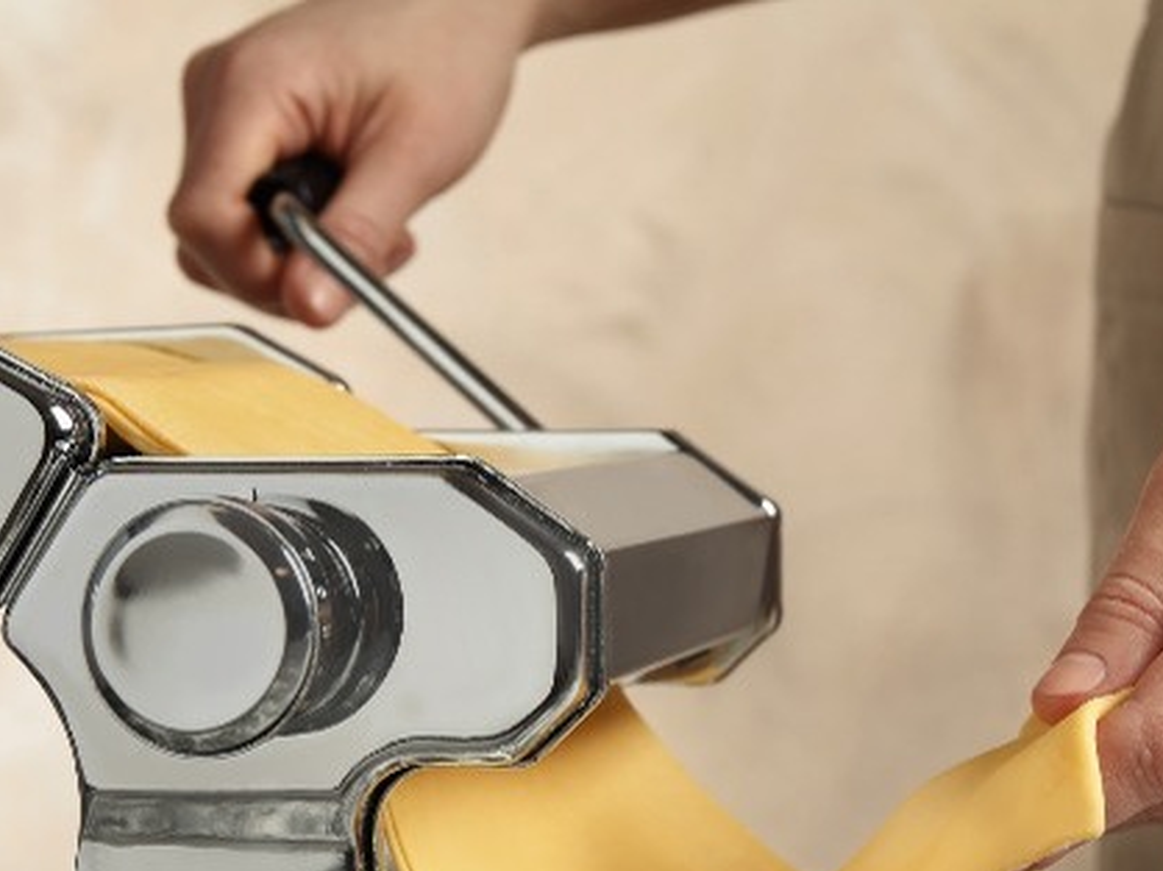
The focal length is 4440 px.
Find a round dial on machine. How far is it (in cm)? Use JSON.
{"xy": [240, 621], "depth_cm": 82.6}
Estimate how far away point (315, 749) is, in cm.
84.9
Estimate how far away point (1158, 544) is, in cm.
89.2
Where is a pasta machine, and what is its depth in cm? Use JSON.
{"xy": [218, 719], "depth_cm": 83.5}
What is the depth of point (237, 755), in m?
0.85
